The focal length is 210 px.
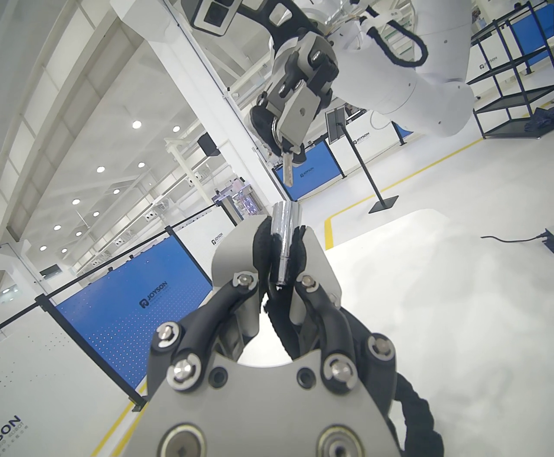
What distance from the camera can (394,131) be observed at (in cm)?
441.4

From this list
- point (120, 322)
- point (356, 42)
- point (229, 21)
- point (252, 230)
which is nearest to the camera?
point (252, 230)

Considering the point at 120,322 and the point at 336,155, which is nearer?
the point at 120,322

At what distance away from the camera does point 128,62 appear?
3.89 meters

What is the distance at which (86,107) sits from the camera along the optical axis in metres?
4.18

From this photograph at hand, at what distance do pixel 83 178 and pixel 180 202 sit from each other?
2501 mm

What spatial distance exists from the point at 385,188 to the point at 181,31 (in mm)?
4400

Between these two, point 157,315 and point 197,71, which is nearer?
point 157,315

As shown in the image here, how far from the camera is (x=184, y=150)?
5.58 m

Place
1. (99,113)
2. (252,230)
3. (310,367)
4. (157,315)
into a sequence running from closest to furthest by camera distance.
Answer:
(310,367) < (252,230) < (157,315) < (99,113)

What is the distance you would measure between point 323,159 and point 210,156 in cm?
281.5

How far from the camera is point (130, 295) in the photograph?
201.7 centimetres

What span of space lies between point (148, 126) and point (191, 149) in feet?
3.86

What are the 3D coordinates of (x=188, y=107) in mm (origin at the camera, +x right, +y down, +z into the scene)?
(-1899, -3082, 5024)

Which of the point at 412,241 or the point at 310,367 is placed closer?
the point at 310,367

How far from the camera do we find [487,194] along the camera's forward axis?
1460mm

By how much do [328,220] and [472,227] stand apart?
1859 mm

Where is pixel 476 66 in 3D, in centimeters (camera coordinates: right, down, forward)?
(353.3, -276.1, 302.0)

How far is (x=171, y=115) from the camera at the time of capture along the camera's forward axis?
16.310 feet

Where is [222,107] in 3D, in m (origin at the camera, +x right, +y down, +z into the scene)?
(-0.929, -2.694, 4.415)

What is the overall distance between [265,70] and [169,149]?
3.13 metres

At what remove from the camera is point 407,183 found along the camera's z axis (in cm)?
252.2

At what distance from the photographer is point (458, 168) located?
2051mm
